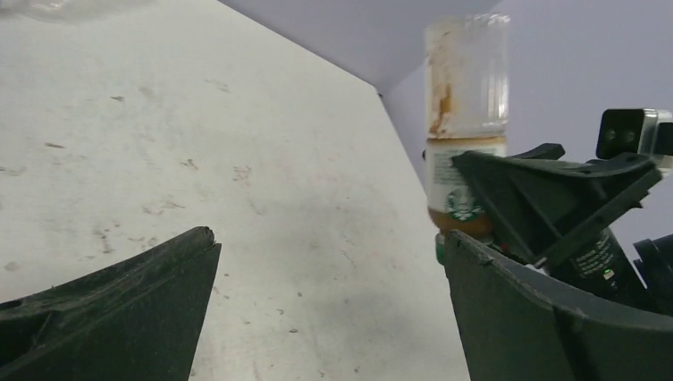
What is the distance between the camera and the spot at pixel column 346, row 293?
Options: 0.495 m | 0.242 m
0.495 m

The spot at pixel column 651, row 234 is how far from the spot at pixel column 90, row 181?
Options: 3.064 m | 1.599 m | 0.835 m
0.835 m

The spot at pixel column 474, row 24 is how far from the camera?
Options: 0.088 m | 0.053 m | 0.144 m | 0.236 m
0.236 m

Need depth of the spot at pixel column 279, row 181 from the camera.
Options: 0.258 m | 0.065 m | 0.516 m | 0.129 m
0.516 m

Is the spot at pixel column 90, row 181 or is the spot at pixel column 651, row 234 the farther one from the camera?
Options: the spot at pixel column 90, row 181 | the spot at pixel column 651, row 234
the spot at pixel column 651, row 234

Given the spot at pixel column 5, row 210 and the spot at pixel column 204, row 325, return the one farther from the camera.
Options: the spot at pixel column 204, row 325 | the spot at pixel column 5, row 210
the spot at pixel column 204, row 325

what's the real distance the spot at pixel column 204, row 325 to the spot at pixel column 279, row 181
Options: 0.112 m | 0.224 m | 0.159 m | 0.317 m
0.224 m

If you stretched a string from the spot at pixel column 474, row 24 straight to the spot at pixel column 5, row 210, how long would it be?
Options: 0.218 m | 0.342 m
0.342 m

